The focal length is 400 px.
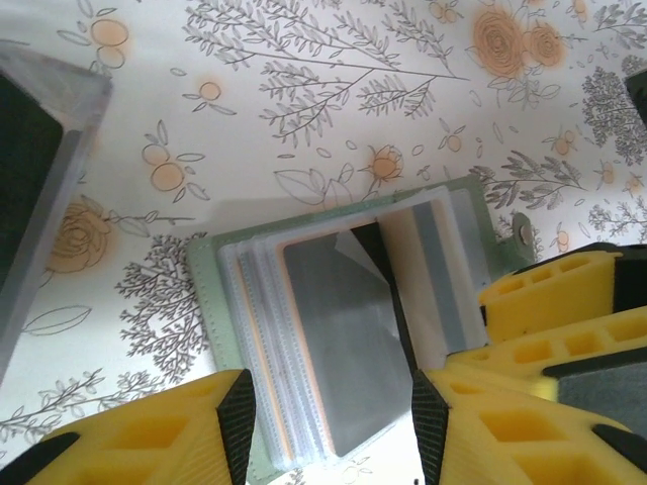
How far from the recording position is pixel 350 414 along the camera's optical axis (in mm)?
158

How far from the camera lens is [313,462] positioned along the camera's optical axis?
15.9 centimetres

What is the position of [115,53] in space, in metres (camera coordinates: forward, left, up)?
(0.157, 0.085, 0.076)

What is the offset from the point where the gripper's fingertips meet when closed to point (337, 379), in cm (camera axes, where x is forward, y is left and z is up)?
(6.3, -0.2, -2.0)

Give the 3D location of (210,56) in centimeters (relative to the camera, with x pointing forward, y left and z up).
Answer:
(17.1, 5.1, 8.2)

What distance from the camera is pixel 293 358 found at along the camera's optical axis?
153 millimetres

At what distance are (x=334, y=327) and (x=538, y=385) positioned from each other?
8.0 cm

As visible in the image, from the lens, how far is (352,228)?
17.0 centimetres

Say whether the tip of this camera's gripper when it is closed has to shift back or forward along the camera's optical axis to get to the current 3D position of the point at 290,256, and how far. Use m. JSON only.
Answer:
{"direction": "forward", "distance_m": 0.059}

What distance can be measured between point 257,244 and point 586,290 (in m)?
0.12

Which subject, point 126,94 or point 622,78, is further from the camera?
point 622,78

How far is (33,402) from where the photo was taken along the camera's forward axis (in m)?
0.14

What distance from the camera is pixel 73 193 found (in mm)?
147

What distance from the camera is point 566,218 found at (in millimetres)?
252

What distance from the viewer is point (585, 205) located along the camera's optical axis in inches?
10.26

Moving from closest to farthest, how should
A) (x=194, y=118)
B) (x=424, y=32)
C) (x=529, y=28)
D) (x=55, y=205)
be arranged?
(x=55, y=205) → (x=194, y=118) → (x=424, y=32) → (x=529, y=28)

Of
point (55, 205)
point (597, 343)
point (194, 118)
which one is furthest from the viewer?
point (194, 118)

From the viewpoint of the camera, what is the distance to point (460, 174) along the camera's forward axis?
0.727ft

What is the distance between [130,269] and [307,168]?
0.09 metres

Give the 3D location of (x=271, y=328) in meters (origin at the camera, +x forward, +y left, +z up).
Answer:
(0.154, 0.022, -0.034)

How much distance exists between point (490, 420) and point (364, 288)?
10.1 centimetres

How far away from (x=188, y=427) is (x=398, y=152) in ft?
0.56

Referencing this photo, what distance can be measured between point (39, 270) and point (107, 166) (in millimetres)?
45

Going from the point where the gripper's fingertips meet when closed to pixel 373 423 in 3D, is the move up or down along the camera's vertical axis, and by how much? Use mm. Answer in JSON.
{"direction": "down", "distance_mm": 41}

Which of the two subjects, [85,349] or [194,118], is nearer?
[85,349]

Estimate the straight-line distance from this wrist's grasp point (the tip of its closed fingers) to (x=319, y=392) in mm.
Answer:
64
